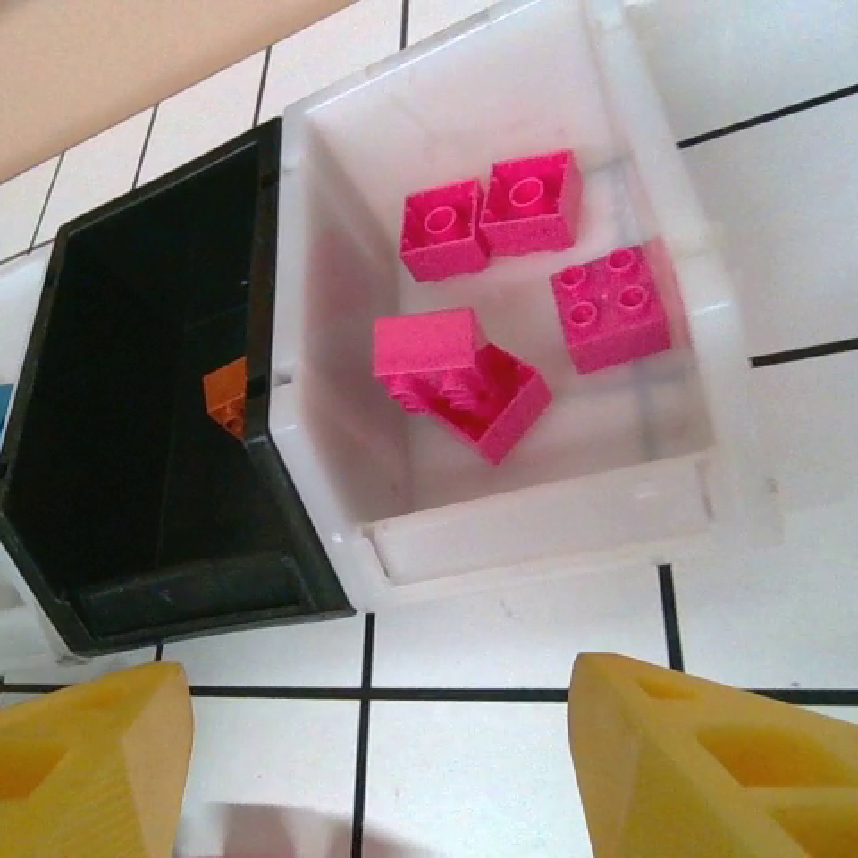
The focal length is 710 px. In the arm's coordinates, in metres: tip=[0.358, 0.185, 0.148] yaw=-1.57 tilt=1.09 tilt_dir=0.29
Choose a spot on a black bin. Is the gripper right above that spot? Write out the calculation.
Black bin: at (201, 597)
Spot straight below the gripper: (613, 780)
Gap right in the image ≈ -0.116 m
Gap up in the image ≈ 0.060 m
Image right, in the arm's axes = (cos(yaw), sin(yaw)) = (cos(-1.57), sin(-1.57)) = (0.001, -1.000)
Image up, in the arm's axes = (-sin(yaw), cos(yaw)) = (1.000, 0.001)
Move = gap right × image right + gap up × image up = -0.116 × (0.001, -1.000) + 0.060 × (1.000, 0.001) = (0.060, 0.116) m
New position = tip + move = (0.358, 0.185) + (0.060, 0.116) = (0.418, 0.301) m
Length of the move = √(0.060² + 0.116²) = 0.131 m
Lined up (within 0.02 m)? 0.131 ≥ 0.02, so no
